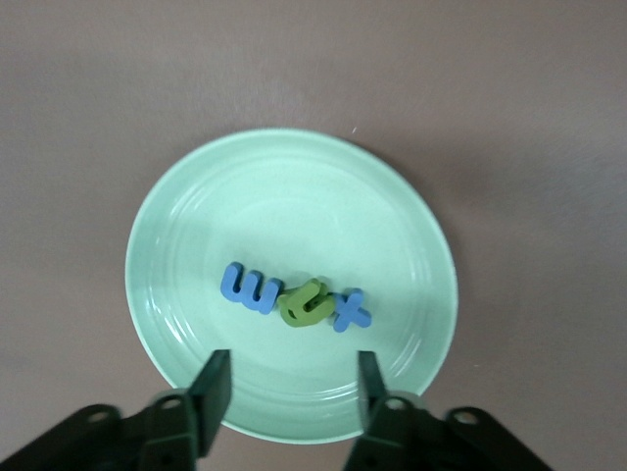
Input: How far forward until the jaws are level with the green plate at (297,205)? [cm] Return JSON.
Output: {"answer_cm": 7.2}
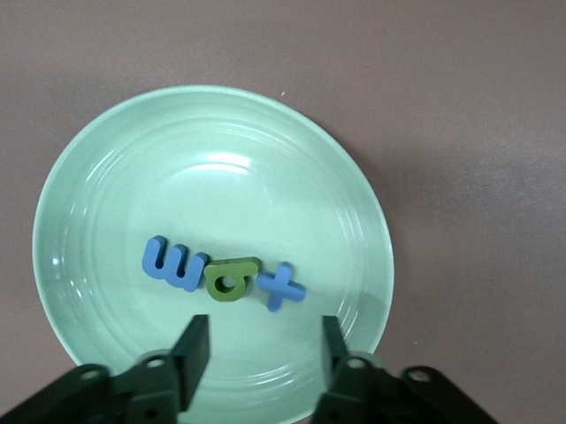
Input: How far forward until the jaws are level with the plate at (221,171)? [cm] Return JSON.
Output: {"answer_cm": 3.8}
